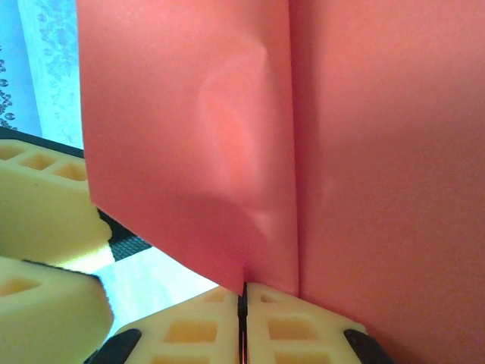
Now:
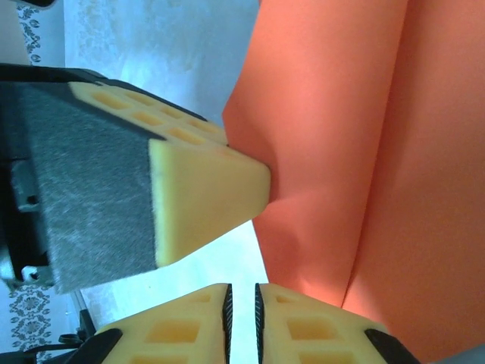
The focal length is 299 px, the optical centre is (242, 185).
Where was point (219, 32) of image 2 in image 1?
hidden
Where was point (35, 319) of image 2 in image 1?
hidden
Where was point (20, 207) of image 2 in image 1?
out of view
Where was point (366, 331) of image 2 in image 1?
on the gripper
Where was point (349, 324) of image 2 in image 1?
on the gripper
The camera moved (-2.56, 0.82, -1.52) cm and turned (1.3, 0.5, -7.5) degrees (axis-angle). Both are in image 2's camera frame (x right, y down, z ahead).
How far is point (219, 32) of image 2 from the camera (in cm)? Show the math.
Match in image 1: hidden, so can't triangulate
Depth by eye ≈ 15.2 cm
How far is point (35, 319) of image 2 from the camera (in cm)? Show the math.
Match in image 1: hidden, so can't triangulate
Depth by eye ≈ 65.3 cm
